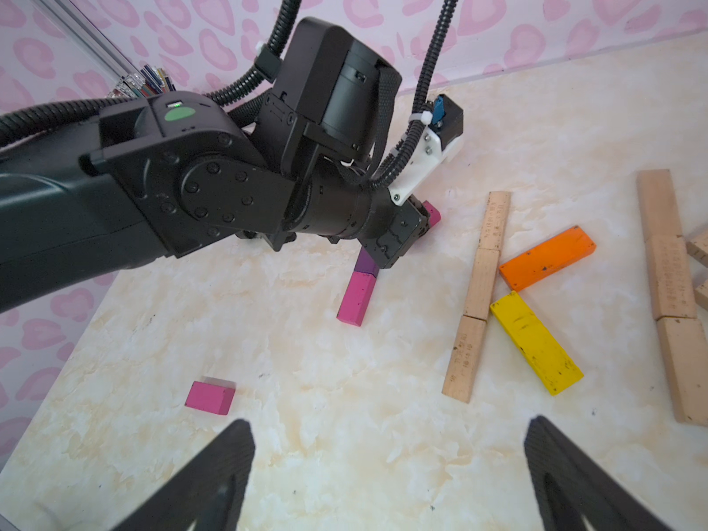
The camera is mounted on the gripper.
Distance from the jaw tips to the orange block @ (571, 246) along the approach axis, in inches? Approximately 8.6 inches
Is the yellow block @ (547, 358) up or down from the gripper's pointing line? Down
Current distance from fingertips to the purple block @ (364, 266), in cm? Approximately 28.9 centimetres
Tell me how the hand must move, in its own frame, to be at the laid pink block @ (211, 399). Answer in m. Left 0.215 metres / down 0.214 metres / forward 0.196 metres
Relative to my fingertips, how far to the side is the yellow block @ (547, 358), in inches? Right 5.7 inches
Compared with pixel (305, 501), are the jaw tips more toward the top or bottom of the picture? Top
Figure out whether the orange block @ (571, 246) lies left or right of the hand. Right
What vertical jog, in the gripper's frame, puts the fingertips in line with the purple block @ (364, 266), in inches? Down 3.2 inches
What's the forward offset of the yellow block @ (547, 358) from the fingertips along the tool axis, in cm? Approximately 14.3 centimetres
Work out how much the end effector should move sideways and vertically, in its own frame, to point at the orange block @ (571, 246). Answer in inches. Right 7.4 inches / down 1.2 inches
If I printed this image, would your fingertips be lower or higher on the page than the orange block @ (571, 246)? Lower
